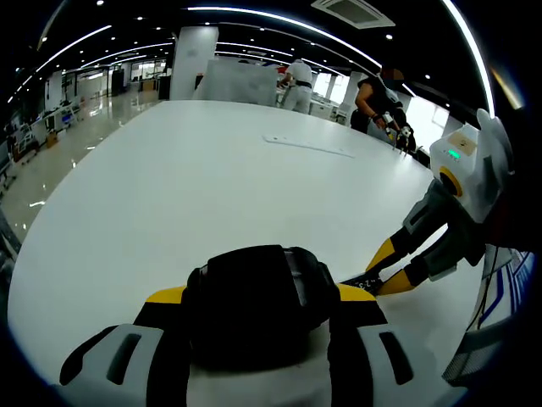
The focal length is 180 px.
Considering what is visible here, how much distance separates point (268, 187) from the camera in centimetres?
28.1

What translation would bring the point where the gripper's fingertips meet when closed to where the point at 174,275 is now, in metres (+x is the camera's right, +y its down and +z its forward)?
(-0.090, 0.005, 0.027)

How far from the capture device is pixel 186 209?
0.209 metres

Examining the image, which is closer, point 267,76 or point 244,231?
point 244,231

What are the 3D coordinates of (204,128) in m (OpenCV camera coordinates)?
(-0.174, -0.220, 0.449)

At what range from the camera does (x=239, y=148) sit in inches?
14.73

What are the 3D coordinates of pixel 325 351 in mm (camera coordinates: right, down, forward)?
(52, 127, 114)

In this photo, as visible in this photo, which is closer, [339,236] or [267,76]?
[339,236]

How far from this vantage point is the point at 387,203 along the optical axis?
1.114ft

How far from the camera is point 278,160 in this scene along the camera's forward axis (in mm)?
367

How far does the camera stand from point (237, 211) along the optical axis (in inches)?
8.90

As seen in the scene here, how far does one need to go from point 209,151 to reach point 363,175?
1.267ft

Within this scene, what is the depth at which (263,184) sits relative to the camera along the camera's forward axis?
28.4cm

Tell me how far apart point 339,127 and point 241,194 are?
961mm

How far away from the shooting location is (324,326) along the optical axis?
5.23 inches

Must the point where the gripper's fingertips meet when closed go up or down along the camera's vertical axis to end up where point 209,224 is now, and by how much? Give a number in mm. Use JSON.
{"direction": "up", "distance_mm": 39}

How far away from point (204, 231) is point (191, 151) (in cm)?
21.4

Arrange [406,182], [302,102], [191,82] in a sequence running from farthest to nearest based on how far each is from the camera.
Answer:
[191,82] → [302,102] → [406,182]

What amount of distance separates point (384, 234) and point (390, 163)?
62.1cm

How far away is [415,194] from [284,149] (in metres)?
0.481

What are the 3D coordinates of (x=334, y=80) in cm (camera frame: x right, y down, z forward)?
(249.8, -466.5, 510.1)

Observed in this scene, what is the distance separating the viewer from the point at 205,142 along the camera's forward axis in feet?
1.215

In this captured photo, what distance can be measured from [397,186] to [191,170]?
0.572 meters

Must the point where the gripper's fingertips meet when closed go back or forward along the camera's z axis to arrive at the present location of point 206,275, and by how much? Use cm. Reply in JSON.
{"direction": "back", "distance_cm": 3.7}

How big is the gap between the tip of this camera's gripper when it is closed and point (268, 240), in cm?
8.7

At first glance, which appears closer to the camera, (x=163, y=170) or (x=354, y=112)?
(x=163, y=170)

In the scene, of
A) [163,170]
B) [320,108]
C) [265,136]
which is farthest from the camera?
[320,108]
